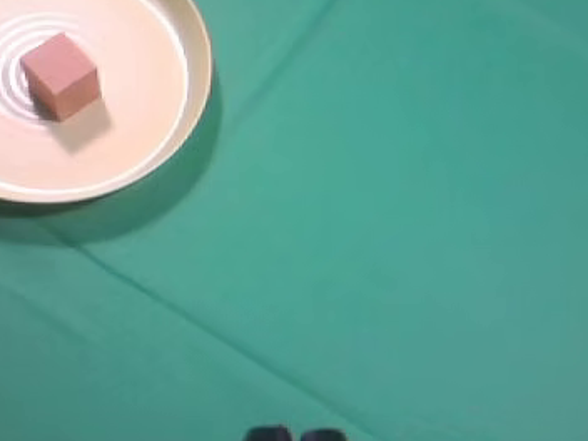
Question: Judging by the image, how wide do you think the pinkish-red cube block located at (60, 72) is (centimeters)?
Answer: 3.7 cm

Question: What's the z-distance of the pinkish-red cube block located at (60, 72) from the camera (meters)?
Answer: 0.459 m

